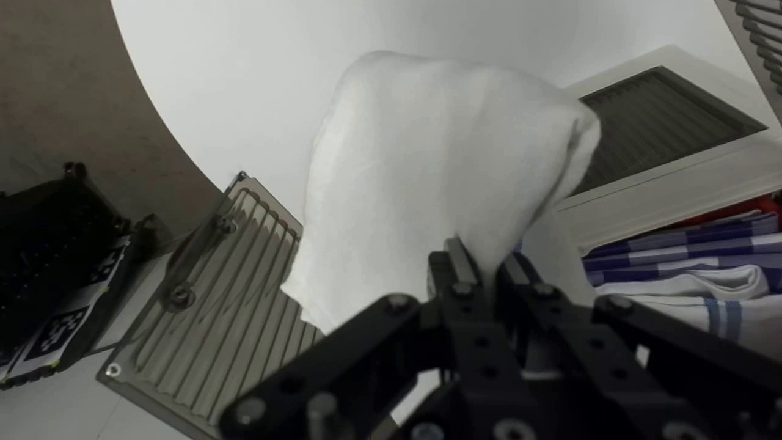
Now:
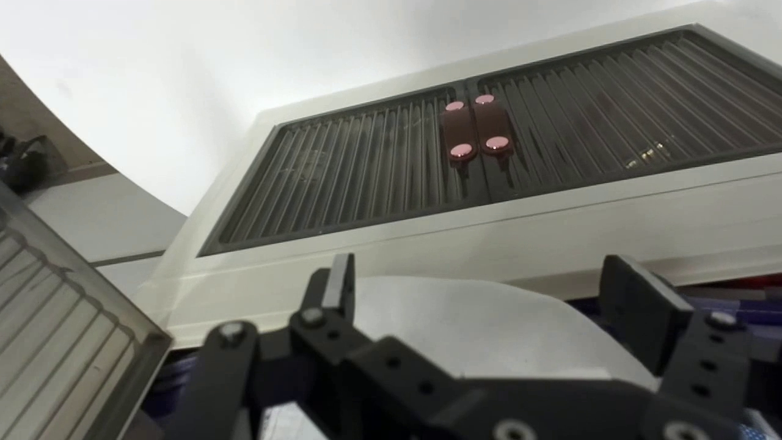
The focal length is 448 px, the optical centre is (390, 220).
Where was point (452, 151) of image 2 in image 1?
hidden
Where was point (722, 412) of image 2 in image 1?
on the gripper
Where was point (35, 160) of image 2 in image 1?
[148, 234]
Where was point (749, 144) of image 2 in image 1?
[690, 146]
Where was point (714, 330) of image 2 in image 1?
on the gripper
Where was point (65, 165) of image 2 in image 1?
[170, 236]
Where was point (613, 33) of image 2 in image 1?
[608, 78]
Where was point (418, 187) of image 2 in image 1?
hidden
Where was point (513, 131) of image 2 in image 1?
hidden
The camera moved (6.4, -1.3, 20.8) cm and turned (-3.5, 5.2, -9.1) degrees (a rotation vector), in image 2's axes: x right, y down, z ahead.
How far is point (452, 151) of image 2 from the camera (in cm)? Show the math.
Match in image 1: hidden, so can't triangulate
Depth by eye: about 31.9 cm
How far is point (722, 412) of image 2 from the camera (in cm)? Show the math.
Match in image 1: it moves with the camera, so can't triangulate
Depth by eye: about 7.9 cm
